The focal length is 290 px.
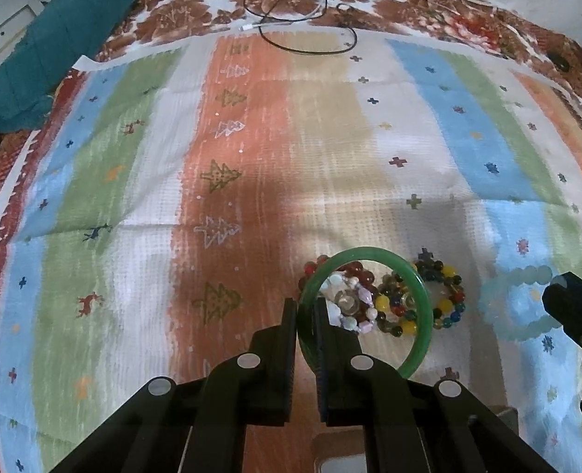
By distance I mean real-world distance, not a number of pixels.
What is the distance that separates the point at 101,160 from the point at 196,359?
274 millimetres

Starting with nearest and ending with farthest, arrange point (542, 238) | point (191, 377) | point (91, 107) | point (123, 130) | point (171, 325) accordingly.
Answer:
point (191, 377) < point (171, 325) < point (542, 238) < point (123, 130) < point (91, 107)

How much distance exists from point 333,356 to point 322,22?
0.608 m

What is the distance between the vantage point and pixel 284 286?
229mm

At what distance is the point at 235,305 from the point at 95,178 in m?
0.241

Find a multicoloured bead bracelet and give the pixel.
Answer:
[450,299]

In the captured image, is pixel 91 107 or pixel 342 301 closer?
pixel 342 301

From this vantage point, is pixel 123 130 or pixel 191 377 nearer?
pixel 191 377

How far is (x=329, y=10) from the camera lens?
0.480 m

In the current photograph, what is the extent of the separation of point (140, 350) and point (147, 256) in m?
0.084

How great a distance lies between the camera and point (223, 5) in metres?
0.481

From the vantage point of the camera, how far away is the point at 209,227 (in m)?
0.252

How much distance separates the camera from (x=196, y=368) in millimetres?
192

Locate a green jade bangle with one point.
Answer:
(419, 302)

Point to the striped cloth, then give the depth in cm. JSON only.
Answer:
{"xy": [252, 141], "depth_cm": 30.0}

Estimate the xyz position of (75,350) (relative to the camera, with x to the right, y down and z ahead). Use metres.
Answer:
(-0.204, 0.106, 0.195)

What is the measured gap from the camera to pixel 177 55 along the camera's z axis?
1.325 feet

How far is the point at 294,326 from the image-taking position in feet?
0.321

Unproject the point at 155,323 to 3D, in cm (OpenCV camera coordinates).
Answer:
(-11.3, 7.1, 20.9)

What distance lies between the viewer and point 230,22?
0.456m
